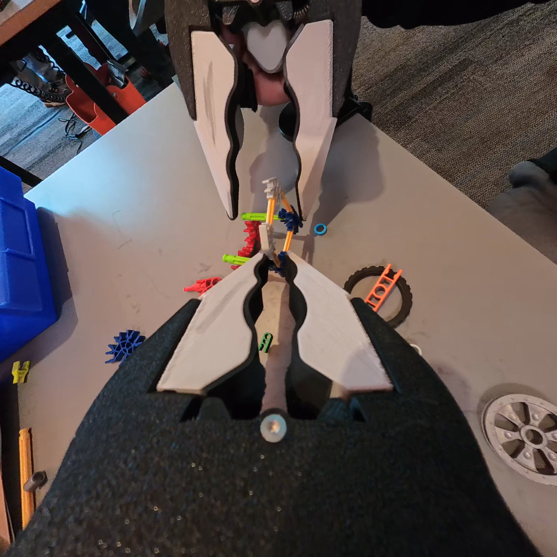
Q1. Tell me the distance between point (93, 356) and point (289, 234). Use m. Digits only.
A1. 0.208

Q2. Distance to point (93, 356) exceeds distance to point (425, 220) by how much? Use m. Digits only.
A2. 0.039

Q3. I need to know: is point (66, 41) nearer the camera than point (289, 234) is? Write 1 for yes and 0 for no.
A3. 0

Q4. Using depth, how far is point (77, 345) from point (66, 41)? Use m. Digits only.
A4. 3.421

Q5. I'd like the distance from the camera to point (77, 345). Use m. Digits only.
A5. 0.219

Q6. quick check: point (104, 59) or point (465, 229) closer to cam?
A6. point (465, 229)

